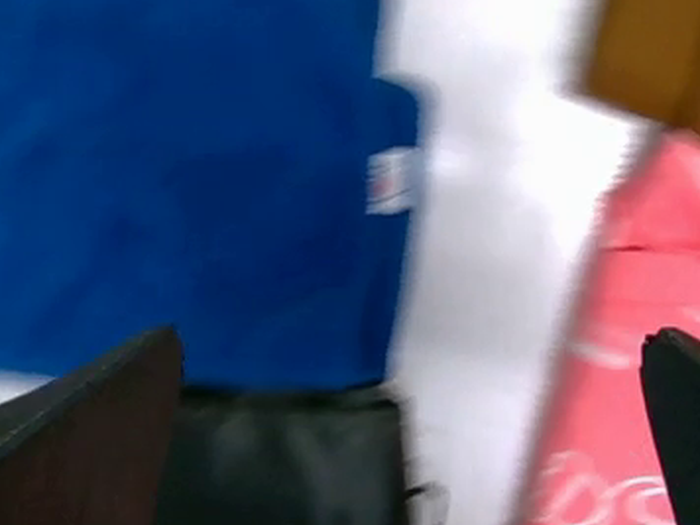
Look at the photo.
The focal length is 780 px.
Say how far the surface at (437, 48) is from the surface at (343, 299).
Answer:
4 in
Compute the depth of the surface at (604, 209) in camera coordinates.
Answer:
12 in
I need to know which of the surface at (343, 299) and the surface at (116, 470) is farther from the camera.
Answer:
the surface at (343, 299)
